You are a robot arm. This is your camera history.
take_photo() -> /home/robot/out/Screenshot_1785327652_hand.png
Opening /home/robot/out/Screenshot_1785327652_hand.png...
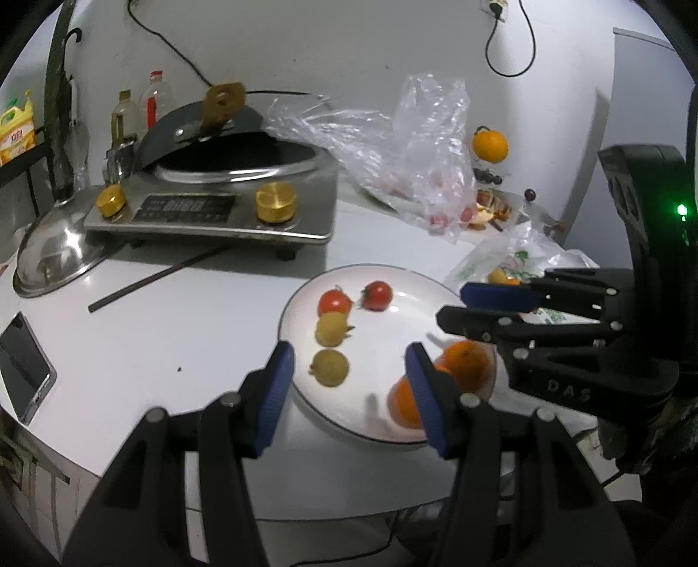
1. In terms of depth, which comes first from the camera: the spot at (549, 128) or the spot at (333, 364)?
The spot at (333, 364) is closer to the camera.
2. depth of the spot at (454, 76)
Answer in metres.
Maybe 0.510 m.
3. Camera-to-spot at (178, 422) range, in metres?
Around 0.065 m.
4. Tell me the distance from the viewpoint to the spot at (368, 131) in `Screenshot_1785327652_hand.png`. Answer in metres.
About 0.441 m.
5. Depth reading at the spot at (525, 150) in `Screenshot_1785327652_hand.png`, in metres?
Approximately 0.647 m.
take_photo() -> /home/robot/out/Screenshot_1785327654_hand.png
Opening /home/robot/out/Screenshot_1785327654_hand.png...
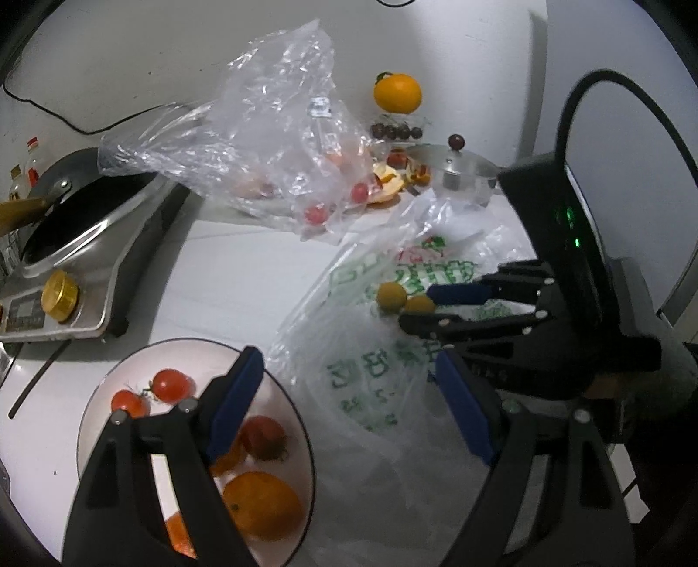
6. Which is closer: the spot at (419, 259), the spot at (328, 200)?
Looks like the spot at (419, 259).
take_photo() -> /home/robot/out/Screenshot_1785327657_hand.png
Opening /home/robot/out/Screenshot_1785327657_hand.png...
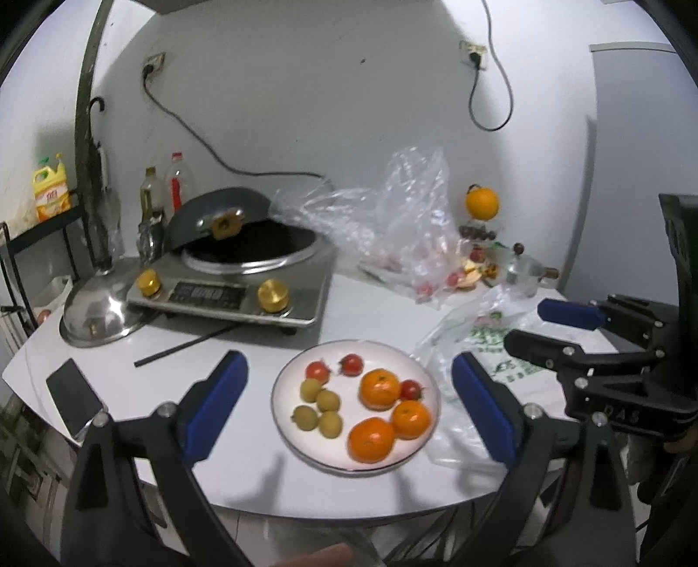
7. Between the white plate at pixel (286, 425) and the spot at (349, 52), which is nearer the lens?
That's the white plate at pixel (286, 425).
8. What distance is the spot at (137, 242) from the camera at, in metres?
About 0.510 m from the camera.
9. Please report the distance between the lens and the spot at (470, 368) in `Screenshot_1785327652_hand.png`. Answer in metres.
Around 0.172 m.
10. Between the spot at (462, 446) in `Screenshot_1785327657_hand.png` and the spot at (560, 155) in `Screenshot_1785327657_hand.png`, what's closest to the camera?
The spot at (462, 446) in `Screenshot_1785327657_hand.png`, it seems.
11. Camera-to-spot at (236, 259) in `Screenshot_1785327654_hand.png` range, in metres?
It's 0.286 m away.
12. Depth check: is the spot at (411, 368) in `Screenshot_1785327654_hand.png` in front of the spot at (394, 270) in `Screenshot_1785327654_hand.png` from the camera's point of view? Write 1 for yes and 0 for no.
1
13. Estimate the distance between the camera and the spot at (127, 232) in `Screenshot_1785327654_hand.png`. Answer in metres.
The camera is 0.189 m from the spot at (127, 232) in `Screenshot_1785327654_hand.png`.
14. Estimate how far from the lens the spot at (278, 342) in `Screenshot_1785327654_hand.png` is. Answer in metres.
It's about 0.191 m away.
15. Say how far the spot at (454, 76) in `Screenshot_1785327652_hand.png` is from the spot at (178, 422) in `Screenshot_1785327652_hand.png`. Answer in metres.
Straight line: 0.815 m.
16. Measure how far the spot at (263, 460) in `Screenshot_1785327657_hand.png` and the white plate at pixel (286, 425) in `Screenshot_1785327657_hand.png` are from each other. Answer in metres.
0.046 m
